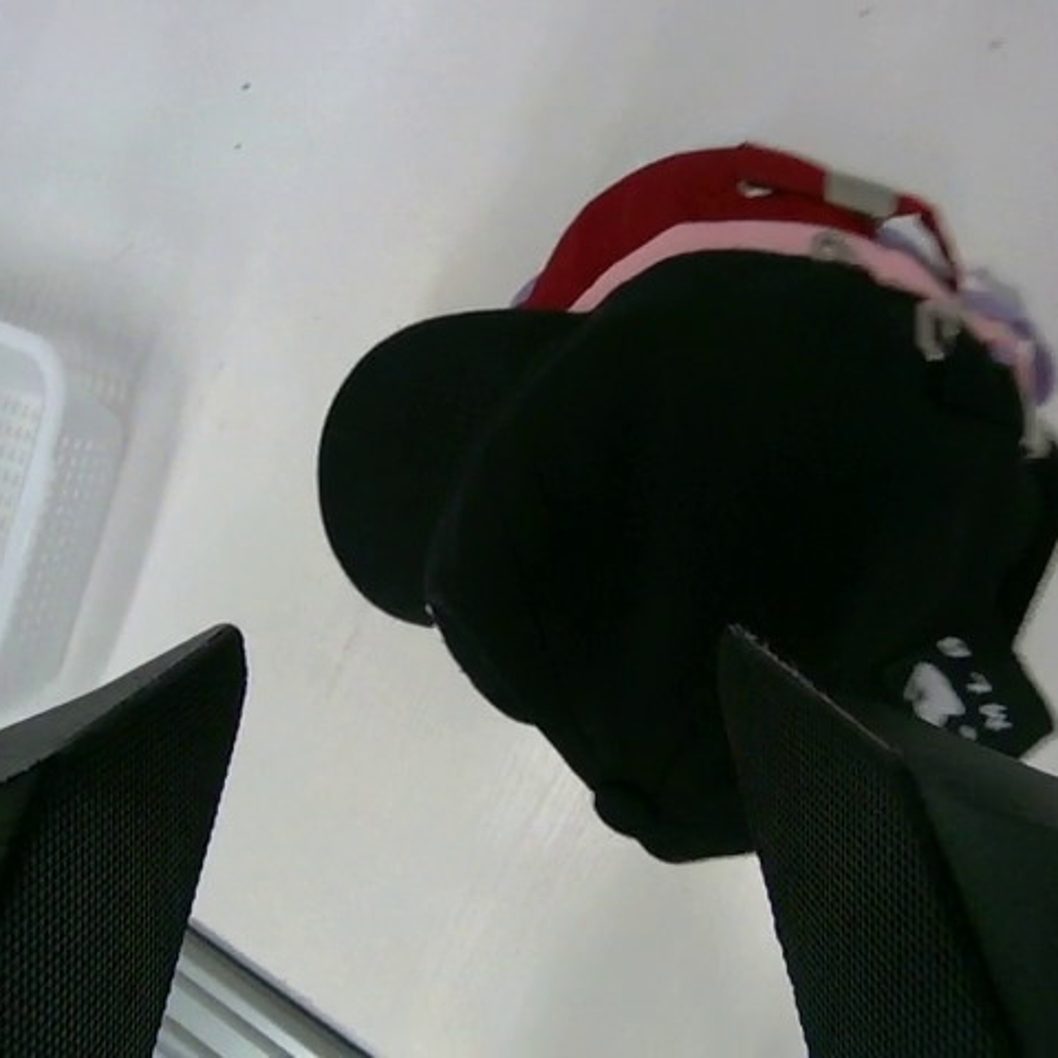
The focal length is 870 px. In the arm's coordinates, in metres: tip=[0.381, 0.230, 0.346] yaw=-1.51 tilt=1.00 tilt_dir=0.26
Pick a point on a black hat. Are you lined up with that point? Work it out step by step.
Black hat: pixel (741, 441)
Going straight down, the gripper lands at: (569, 618)
Gap right in the image ≈ 0.044 m
Gap up in the image ≈ 0.042 m
Image right, in the arm's axes = (cos(yaw), sin(yaw)) = (cos(-1.51), sin(-1.51)) = (0.061, -0.998)
Image up, in the arm's axes = (-sin(yaw), cos(yaw)) = (0.998, 0.061)
Move = gap right × image right + gap up × image up = 0.044 × (0.061, -0.998) + 0.042 × (0.998, 0.061) = (0.045, -0.041) m
New position = tip + move = (0.381, 0.230) + (0.045, -0.041) = (0.426, 0.189) m
Distance to move = √(0.045² + (-0.041)²) = 0.061 m
Lined up (within 0.02 m)? 0.061 ≥ 0.02, so no
